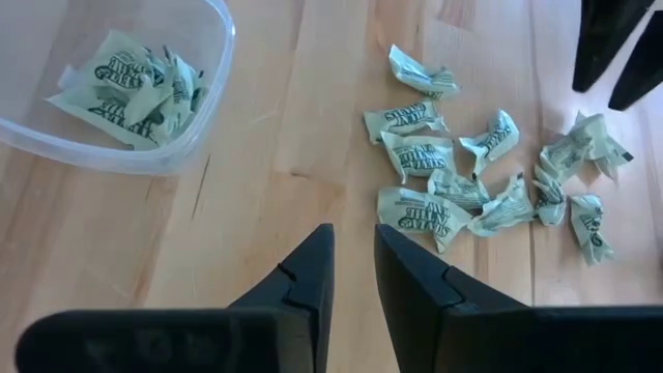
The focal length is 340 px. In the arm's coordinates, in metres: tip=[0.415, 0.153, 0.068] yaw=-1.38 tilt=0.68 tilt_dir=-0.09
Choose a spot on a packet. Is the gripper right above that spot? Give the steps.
Packet: pixel (415, 211)
Where the gripper would land: (318, 260)
Error right in the picture ≈ 0.053 m
Error up in the picture ≈ 0.027 m
Picture right, in the arm's axes = (cos(yaw), sin(yaw)) = (cos(-1.38), sin(-1.38)) = (0.190, -0.982)
Picture up, in the arm's axes = (-sin(yaw), cos(yaw)) = (0.982, 0.190)
Move = error right · picture right + error up · picture up = 0.053 · (0.190, -0.982) + 0.027 · (0.982, 0.190) = (0.037, -0.047) m
Goal = tip + move = (0.415, 0.153) + (0.037, -0.047) = (0.452, 0.106) m
Distance to move = √(0.037² + (-0.047)²) = 0.060 m
Lined up (within 0.02 m)? 0.060 ≥ 0.02, so no
